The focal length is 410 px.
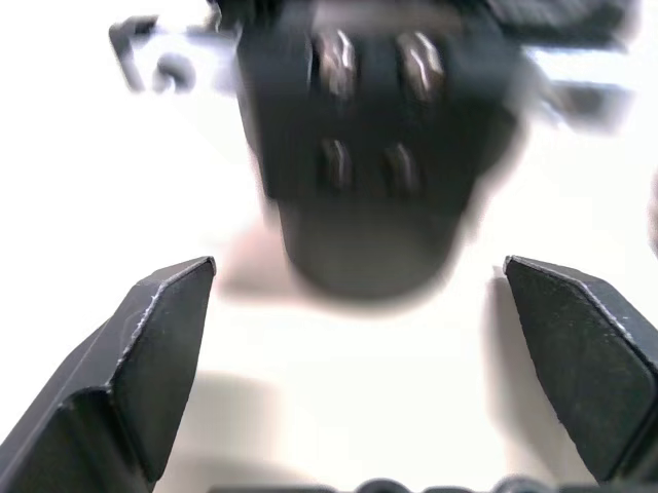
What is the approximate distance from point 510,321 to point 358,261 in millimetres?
39

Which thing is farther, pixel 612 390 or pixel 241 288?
pixel 241 288

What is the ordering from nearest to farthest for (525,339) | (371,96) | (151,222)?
(371,96) → (525,339) → (151,222)

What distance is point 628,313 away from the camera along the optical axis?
65 millimetres

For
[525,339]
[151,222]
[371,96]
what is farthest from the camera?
[151,222]

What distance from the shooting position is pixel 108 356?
6.0 centimetres

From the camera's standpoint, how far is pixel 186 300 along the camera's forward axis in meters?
0.083

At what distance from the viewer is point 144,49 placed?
2.54 inches

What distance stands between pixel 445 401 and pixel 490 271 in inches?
1.45

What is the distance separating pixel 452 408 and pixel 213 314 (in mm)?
58

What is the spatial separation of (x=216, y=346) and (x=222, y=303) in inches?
0.45

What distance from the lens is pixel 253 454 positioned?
0.077 meters

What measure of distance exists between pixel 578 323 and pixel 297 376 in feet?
0.182

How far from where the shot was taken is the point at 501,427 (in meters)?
0.080

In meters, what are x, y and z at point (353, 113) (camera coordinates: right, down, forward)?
(0.003, -0.019, 0.059)

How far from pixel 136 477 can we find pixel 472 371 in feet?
0.220

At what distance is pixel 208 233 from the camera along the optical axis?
0.112 metres

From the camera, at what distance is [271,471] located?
0.247ft

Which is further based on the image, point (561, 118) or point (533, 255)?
point (533, 255)

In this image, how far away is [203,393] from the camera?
0.084 metres

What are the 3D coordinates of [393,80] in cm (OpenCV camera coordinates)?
(0.9, -2.3, 5.7)

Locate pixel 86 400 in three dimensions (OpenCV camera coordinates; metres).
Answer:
(-0.034, 0.022, 0.056)

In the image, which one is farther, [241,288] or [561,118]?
[241,288]
